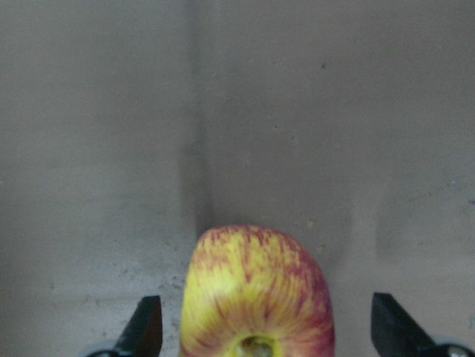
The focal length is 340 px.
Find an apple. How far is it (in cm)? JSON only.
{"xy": [256, 295], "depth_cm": 10.9}
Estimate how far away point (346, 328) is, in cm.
17.6
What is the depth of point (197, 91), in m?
0.167
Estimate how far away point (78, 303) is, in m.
0.178
